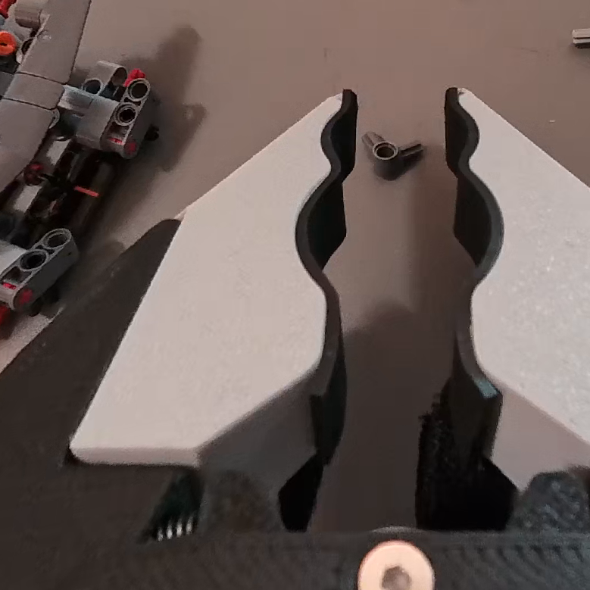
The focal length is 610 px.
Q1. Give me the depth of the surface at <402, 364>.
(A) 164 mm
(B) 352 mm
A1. A

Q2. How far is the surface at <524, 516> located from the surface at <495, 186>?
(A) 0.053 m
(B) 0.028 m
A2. A

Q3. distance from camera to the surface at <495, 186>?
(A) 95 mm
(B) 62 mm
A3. A

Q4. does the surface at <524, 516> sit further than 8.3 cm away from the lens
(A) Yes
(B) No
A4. B

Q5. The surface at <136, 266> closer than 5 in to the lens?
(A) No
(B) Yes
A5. B

